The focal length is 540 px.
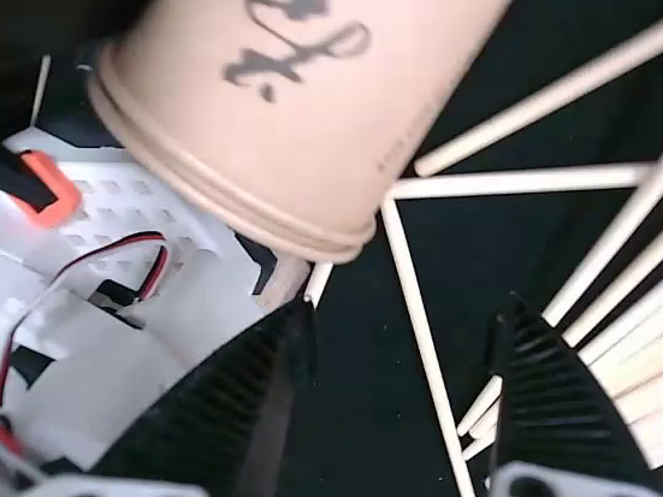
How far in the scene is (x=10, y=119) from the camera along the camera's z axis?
0.530ft

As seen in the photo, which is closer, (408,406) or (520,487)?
(520,487)

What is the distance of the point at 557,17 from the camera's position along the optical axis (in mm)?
147

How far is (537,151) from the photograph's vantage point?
0.165m

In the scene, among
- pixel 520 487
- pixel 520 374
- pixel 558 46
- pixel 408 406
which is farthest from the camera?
pixel 408 406

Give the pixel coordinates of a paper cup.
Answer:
[318, 82]

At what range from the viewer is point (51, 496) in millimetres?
77

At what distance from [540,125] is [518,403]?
0.096m

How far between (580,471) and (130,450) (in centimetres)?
7.0

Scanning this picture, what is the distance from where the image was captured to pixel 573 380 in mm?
99

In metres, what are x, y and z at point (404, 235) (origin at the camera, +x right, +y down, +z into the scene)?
(0.025, -0.004, 0.183)

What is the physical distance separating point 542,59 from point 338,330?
0.114 meters

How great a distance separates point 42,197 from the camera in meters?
0.161

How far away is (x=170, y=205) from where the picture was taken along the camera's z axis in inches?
6.53

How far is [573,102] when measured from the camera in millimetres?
157

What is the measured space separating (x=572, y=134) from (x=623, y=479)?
0.361ft

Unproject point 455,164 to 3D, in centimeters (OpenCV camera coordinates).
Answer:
(3.9, -2.6, 16.9)

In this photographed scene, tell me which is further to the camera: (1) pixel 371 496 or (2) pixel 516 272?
(1) pixel 371 496
